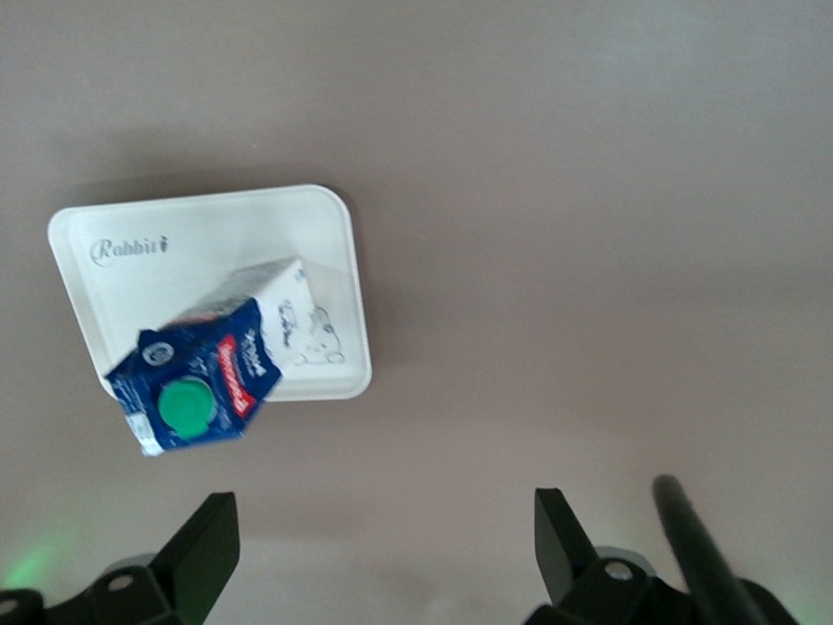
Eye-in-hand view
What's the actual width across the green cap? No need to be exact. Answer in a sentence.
The estimated width of the green cap is 3 cm.
